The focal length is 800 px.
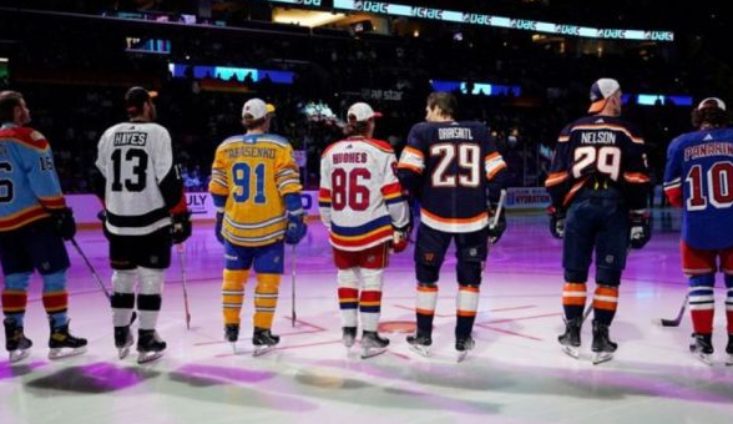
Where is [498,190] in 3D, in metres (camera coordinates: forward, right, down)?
(5.45, 0.90, -0.15)

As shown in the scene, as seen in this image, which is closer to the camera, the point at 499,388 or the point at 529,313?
the point at 499,388

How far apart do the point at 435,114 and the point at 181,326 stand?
2.86 meters

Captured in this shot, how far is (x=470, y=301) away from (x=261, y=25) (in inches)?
1094

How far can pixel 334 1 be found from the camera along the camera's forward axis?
3461 cm

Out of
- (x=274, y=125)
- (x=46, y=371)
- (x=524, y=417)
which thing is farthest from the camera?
(x=274, y=125)

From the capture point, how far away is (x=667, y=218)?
1925 cm

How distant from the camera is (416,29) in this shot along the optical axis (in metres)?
41.6

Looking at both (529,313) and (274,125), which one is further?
(274,125)

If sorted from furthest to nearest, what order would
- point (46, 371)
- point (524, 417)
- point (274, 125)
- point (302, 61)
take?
point (302, 61), point (274, 125), point (46, 371), point (524, 417)

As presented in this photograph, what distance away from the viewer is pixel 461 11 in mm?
38392

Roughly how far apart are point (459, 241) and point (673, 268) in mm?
5786

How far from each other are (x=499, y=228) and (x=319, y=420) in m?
2.18

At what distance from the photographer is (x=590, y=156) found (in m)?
5.26

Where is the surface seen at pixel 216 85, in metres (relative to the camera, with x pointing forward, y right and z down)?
(29.82, -5.53, -4.67)

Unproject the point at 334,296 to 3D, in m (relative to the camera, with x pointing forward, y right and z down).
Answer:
(8.32, -0.33, 0.88)

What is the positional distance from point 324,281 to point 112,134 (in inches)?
175

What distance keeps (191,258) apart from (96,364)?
6455 millimetres

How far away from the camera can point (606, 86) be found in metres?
5.43

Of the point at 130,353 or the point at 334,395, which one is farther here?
the point at 130,353

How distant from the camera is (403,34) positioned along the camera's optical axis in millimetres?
41194

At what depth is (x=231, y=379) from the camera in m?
4.99

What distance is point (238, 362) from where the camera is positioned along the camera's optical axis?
5466 mm
